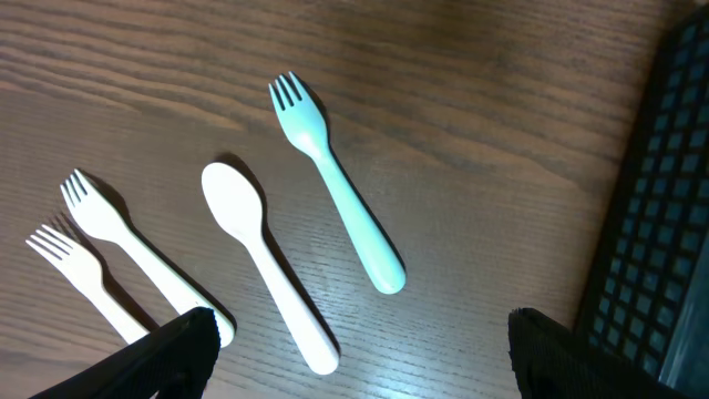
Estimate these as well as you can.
Question: Looking through the gripper camera, what's the vertical distance between the gripper's aim line and the pale plastic fork located at <301, 120> in centimetres? Tell me briefly.
Answer: Looks like 1.7 centimeters up.

Question: Report the distance the smaller white fork located at <68, 255> lies ahead of the fingertips along the gripper's heading. (Unit: centimetres) Tell me briefly.
Answer: About 13.6 centimeters along the axis.

Question: Tell me which way, left or right, the TCP should go for the pale plastic fork located at <301, 120>. Tell me briefly.
Answer: Left, as far as I can tell.

Question: What advance is still needed to bring the fingertips level with the white spoon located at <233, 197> in centimetres? Tell me briefly.
Answer: About 14.1 centimeters.

Question: Determine the left-right offset of the white spoon from the fingertips. (Unit: centimetres) Tell me briefly.
Answer: Approximately 8.1 centimeters to the left.

Question: With 26 centimeters more along my pointing direction, would I still be short of the pale plastic fork located at <301, 120>? Write 1 for yes and 0 for no.
Answer: 0

Question: Tell me the sideways distance I'd have to cover to line up with the smaller white fork located at <68, 255>. (Unit: centimetres) Tell me briefly.
Answer: 20.3 centimeters to the left.

